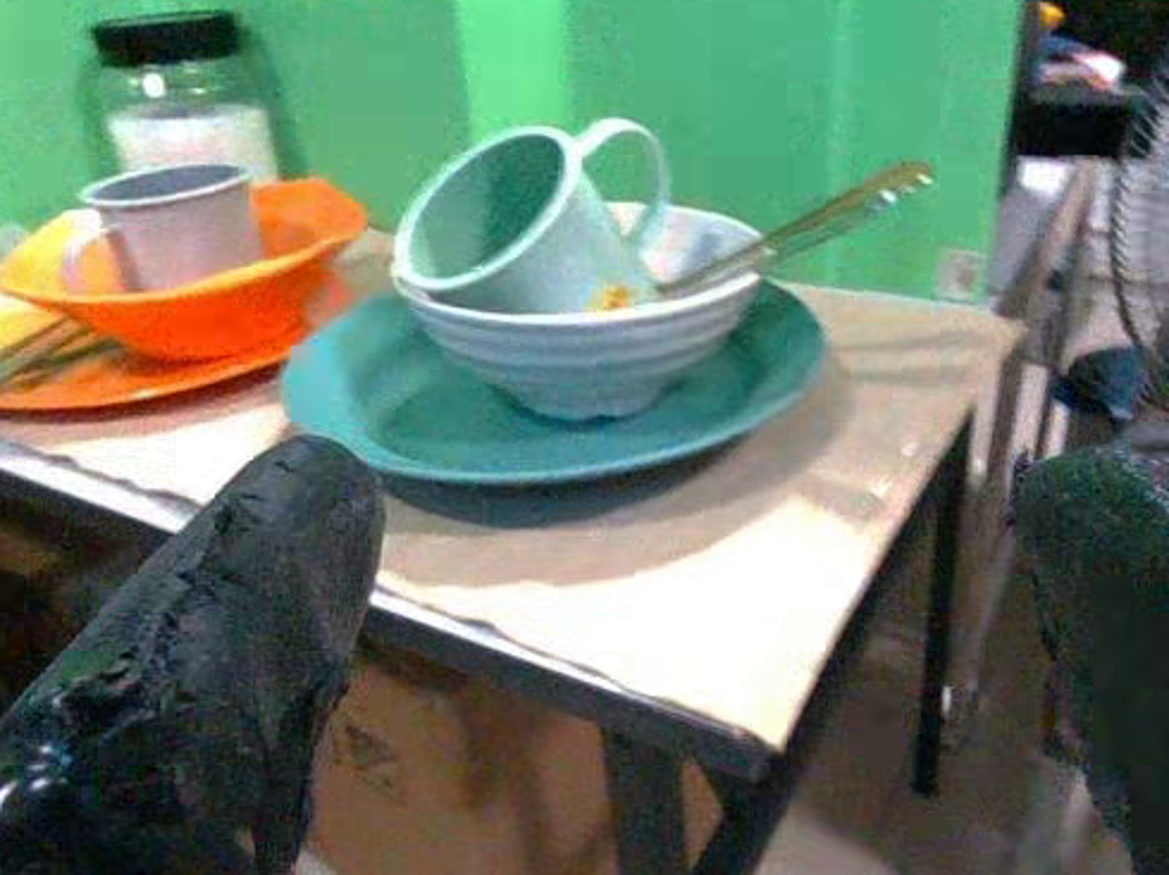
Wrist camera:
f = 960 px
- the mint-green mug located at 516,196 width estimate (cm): 10
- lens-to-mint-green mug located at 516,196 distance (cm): 39
